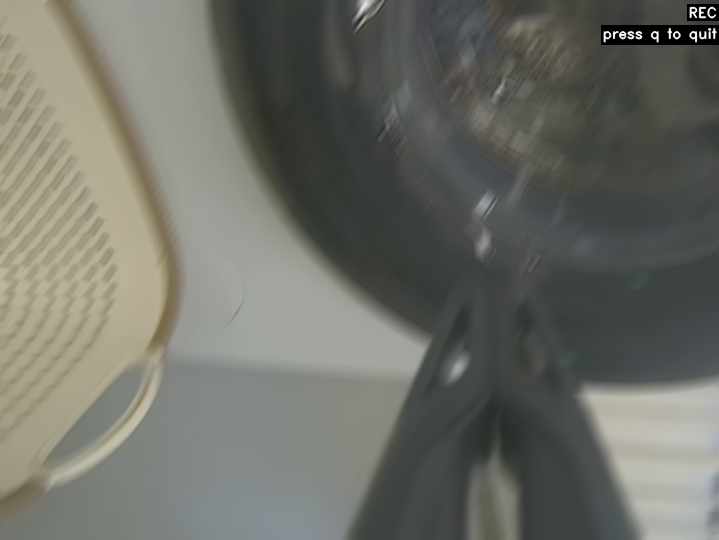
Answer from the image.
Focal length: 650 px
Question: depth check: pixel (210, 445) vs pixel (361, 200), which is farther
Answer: Pixel (210, 445) is further.

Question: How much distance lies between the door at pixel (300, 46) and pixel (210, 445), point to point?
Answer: About 21.6 in, straight-line.

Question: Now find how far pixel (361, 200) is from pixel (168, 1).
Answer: I'd say 7.1 in.

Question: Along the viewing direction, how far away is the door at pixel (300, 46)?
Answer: It's about 15.1 in away.

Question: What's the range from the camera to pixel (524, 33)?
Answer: 15.4 in.

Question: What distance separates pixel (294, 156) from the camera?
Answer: Close to 16.9 in.

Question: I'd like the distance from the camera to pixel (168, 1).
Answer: About 17.2 in.

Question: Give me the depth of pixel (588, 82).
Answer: That's 15.4 in.

